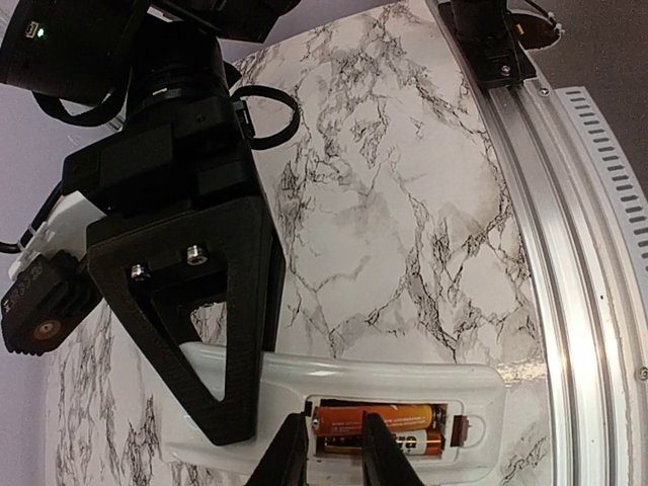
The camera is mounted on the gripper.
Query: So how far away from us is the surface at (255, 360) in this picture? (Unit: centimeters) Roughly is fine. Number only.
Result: 10
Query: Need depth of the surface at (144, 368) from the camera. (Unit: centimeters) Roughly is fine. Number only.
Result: 34
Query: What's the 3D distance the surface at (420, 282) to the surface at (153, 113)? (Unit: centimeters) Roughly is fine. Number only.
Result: 22
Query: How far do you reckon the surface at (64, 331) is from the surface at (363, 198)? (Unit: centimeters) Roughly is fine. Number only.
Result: 26
